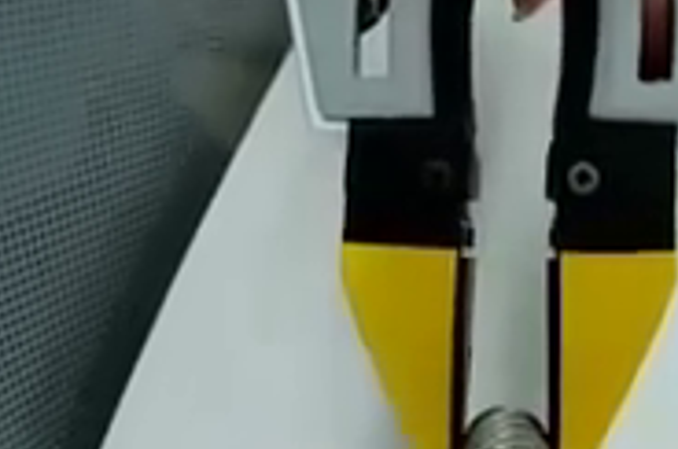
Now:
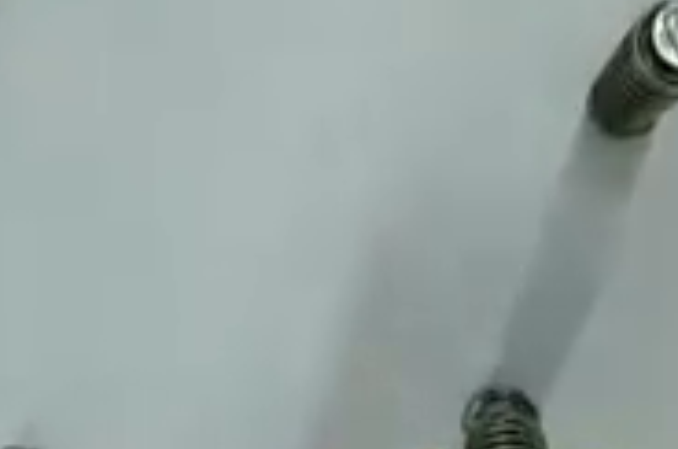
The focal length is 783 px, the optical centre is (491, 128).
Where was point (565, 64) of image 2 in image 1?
out of view
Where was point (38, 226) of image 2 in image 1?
out of view
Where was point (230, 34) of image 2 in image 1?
out of view
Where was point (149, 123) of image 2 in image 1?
out of view
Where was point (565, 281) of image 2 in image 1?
out of view
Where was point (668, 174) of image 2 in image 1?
out of view
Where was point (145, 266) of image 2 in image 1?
out of view
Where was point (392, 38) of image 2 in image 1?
out of view
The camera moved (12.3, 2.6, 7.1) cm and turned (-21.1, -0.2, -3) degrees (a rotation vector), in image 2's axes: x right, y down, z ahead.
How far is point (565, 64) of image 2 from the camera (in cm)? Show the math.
Same point in image 1: out of view, so can't triangulate
Depth by eye ≈ 17.7 cm
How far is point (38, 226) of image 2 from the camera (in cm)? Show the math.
Same point in image 1: out of view, so can't triangulate
Depth by eye ≈ 16.9 cm
